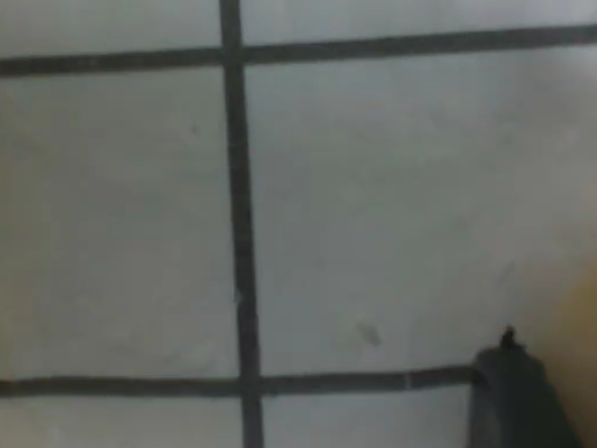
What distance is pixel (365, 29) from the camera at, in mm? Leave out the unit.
138
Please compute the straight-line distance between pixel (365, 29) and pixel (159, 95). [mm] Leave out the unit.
29
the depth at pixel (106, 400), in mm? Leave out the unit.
144
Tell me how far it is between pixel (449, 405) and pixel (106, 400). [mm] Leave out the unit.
46
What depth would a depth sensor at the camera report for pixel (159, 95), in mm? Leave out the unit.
139
